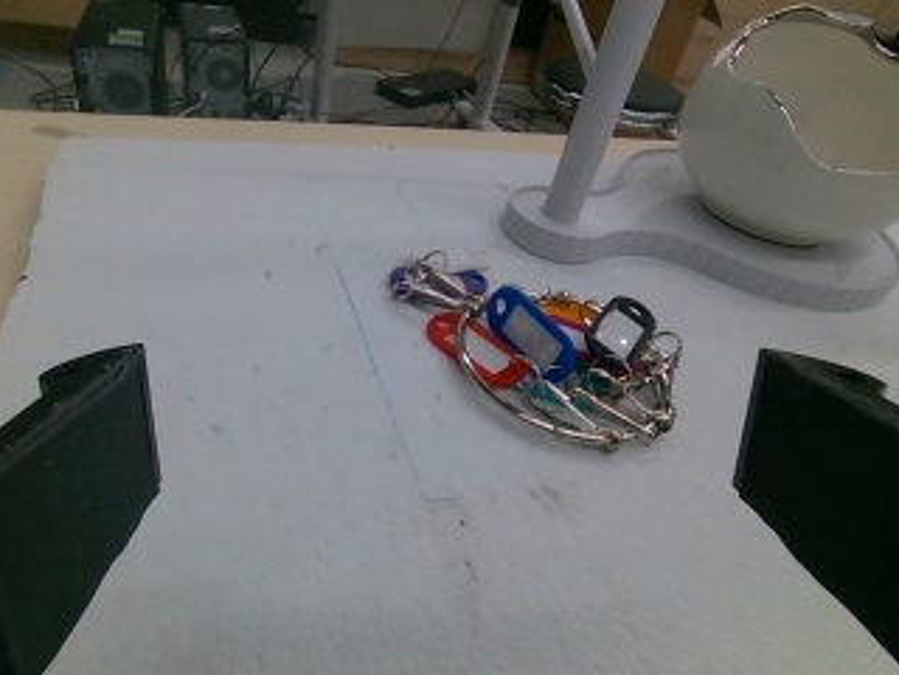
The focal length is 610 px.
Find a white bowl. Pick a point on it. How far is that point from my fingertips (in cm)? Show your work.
Where the fingertips would meet: pixel (437, 377), depth ≈ 11.4 cm
White bowl: pixel (863, 156), depth ≈ 35.7 cm
Forward = object depth - fingertip depth = 35.7 - 11.4 = 24.3 cm
Right of the fingertips ≈ 27.3 cm
Down from the fingertips ≈ -11.5 cm
Straight-line distance = √(forward² + right² + down²) = √(24.3² + 27.3² + (-11.5)²) = 38.3 cm
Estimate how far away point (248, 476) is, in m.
0.191
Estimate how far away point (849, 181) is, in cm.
29.2
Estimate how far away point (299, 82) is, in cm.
213.5
